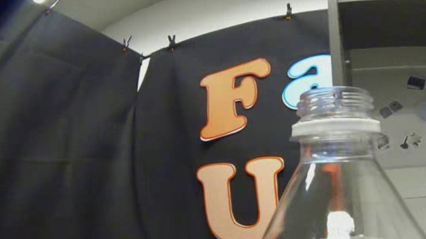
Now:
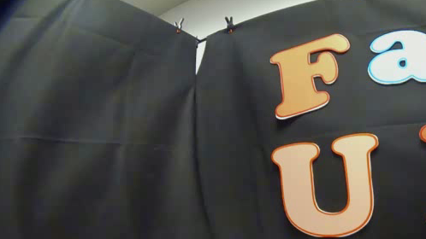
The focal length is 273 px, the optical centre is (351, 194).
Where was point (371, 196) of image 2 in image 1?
[277, 213]
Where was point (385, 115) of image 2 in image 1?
[292, 139]
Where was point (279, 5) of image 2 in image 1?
[218, 24]
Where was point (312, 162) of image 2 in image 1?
[229, 181]
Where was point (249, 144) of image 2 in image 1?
[179, 161]
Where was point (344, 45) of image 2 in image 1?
[265, 70]
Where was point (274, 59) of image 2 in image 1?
[203, 82]
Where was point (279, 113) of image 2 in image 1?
[203, 135]
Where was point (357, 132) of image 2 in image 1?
[266, 155]
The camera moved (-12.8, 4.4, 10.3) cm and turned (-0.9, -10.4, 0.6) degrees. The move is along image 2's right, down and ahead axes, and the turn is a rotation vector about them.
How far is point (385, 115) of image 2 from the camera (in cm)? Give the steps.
In image 1: (292, 139)
Lens distortion: too large to triangulate
Depth ~ 70.8 cm
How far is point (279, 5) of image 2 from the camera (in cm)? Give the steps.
In image 1: (218, 24)
Lens distortion: too large to triangulate
Depth ~ 87.5 cm
